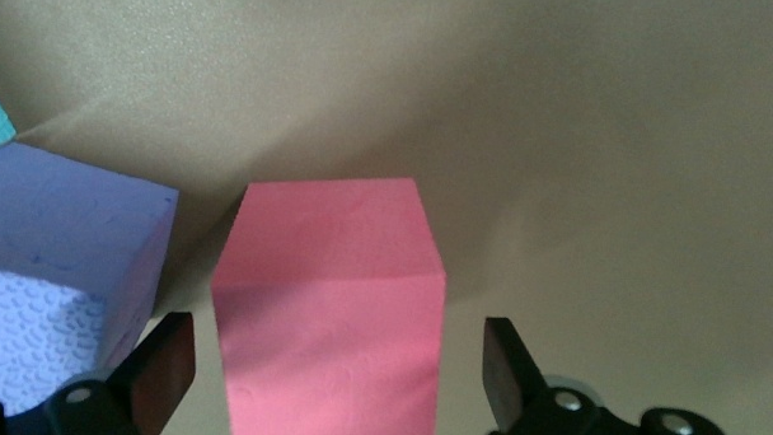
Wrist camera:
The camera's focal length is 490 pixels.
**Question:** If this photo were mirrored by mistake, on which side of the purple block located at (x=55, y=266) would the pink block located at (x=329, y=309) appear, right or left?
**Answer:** left

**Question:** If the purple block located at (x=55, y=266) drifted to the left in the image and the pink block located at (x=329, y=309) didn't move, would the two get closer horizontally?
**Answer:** no

